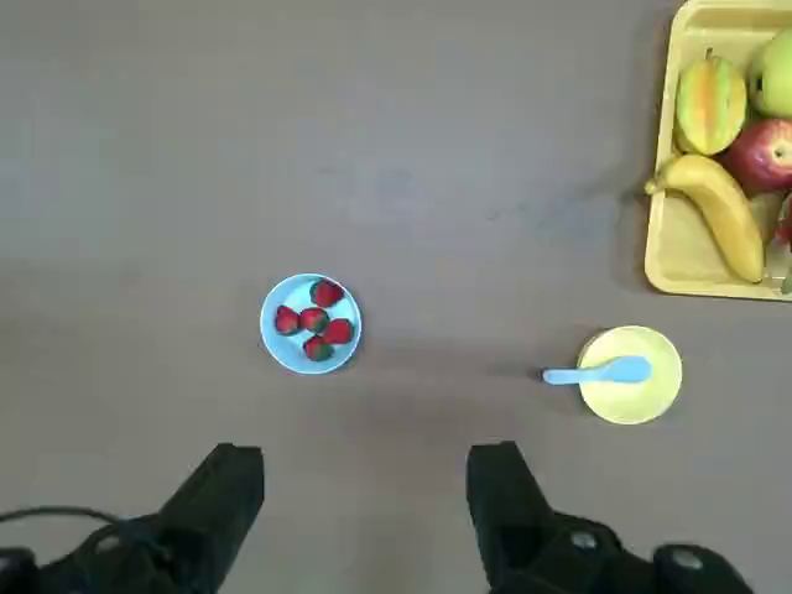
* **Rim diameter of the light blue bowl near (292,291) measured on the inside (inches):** 4.2
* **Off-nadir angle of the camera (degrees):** 6
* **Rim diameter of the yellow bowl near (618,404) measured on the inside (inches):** 4.3
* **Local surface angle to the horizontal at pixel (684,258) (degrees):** 1
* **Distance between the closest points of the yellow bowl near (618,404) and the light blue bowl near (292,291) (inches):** 10.2
